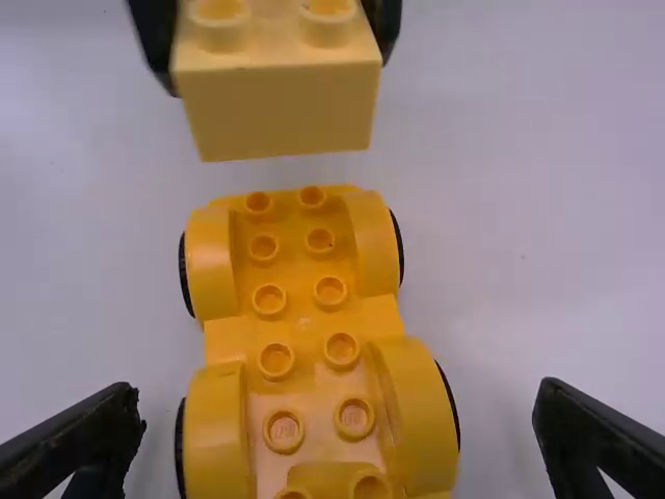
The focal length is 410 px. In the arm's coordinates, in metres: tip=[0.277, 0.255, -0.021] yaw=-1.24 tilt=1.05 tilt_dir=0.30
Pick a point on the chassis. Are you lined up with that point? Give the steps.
Chassis: at (304, 321)
Where the gripper would land if lowered straight down: (336, 403)
Error right in the picture ≈ -0.008 m
Error up in the picture ≈ 0.021 m
Picture right, in the arm's axes = (cos(yaw), sin(yaw)) = (cos(-1.24), sin(-1.24)) = (0.325, -0.946)
Picture up, in the arm's axes = (-sin(yaw), cos(yaw)) = (0.946, 0.325)
Move = error right × picture right + error up × picture up = -0.008 × (0.325, -0.946) + 0.021 × (0.946, 0.325) = (0.017, 0.014) m
Goal = tip + move = (0.277, 0.255) + (0.017, 0.014) = (0.294, 0.269) m
Distance to move = √(0.017² + 0.014²) = 0.022 m
Lined up (within 0.02 m)? 0.022 ≥ 0.02, so no
